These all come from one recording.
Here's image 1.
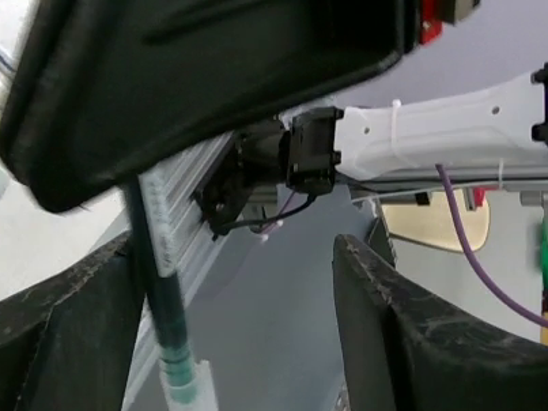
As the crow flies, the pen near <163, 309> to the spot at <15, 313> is 49mm.
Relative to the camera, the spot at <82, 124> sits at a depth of 88mm.
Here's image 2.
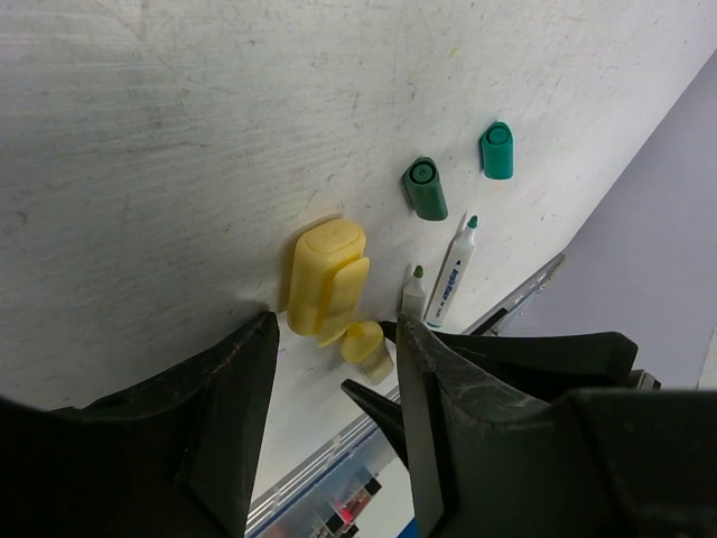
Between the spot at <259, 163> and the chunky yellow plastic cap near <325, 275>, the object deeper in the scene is the chunky yellow plastic cap near <325, 275>.
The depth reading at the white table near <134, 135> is 75mm.
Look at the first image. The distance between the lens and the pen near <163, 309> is 133mm.
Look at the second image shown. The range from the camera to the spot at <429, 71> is 125mm.
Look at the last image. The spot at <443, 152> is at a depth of 165mm.
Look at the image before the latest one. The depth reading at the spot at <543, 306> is 2637mm.
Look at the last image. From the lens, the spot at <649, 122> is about 463mm away.
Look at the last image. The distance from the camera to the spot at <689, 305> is 619mm.
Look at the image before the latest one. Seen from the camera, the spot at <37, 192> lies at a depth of 89mm.
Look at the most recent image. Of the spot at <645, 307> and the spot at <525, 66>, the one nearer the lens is the spot at <525, 66>.
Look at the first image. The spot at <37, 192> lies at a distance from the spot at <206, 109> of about 35mm.
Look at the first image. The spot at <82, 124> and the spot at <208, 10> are 30mm apart.
